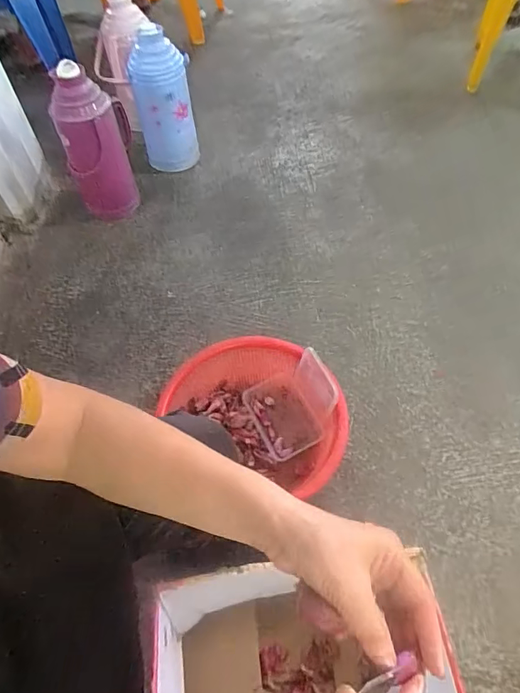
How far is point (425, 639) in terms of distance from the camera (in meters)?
0.30

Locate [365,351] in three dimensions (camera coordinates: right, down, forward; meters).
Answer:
(0.244, 0.011, 1.047)

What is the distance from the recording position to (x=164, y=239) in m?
1.27

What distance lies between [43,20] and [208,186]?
796 millimetres

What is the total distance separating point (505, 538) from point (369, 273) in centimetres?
66.5

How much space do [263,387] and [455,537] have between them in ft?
1.47

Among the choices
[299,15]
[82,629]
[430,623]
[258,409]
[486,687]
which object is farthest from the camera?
[299,15]

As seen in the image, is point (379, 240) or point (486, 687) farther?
point (379, 240)

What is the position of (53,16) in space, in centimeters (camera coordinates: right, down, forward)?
(-69.2, -110.5, 152.0)

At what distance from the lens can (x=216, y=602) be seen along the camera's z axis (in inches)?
27.63

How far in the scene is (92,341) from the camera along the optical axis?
3.641ft

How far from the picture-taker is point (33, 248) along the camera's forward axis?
1311 millimetres

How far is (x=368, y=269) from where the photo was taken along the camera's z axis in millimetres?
1187

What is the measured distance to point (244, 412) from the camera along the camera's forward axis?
925 millimetres

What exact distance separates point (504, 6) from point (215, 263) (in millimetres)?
1305

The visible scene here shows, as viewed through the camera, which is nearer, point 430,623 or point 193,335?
point 430,623

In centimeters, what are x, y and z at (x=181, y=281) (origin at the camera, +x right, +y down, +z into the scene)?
(-20.1, -16.7, 117.0)

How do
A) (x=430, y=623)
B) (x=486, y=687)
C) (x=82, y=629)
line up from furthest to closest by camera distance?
1. (x=486, y=687)
2. (x=82, y=629)
3. (x=430, y=623)

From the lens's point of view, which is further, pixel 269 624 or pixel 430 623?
pixel 269 624

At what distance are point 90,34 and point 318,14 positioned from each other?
1.02m

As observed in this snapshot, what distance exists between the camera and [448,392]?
971mm

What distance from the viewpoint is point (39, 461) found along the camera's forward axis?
0.37 metres

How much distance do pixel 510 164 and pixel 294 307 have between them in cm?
79.5
